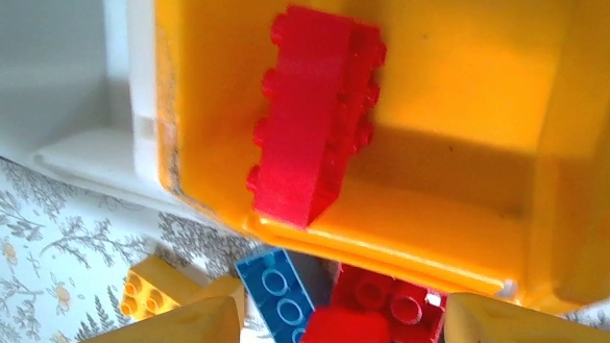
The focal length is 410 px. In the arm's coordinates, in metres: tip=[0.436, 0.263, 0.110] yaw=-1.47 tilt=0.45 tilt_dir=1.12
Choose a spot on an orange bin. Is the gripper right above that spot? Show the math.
Orange bin: pixel (469, 65)
Going straight down, the gripper lands at: (399, 227)
Gap right in the image ≈ 0.019 m
Gap up in the image ≈ 0.056 m
Image right, in the arm's axes = (cos(yaw), sin(yaw)) = (cos(-1.47), sin(-1.47)) = (0.101, -0.995)
Image up, in the arm's axes = (-sin(yaw), cos(yaw)) = (0.995, 0.101)
Move = gap right * image right + gap up * image up = 0.019 * (0.101, -0.995) + 0.056 * (0.995, 0.101) = (0.058, -0.013) m
New position = tip + move = (0.436, 0.263) + (0.058, -0.013) = (0.494, 0.250) m
Length of the move = sqrt(0.058^2 + (-0.013)^2) = 0.059 m
Lined up (within 0.02 m)? 0.059 >= 0.02, so no
